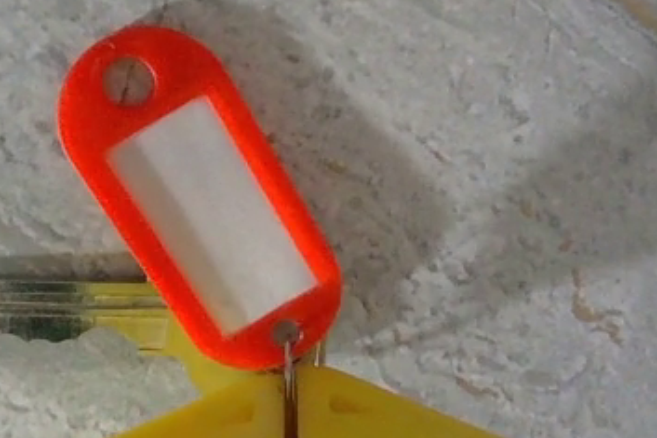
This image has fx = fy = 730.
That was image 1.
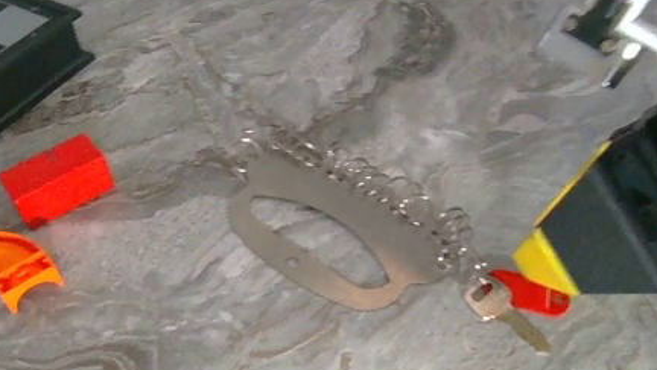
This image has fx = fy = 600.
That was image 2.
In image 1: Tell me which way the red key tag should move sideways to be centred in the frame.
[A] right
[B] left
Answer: [A] right
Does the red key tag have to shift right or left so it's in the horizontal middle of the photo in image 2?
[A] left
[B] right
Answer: [A] left
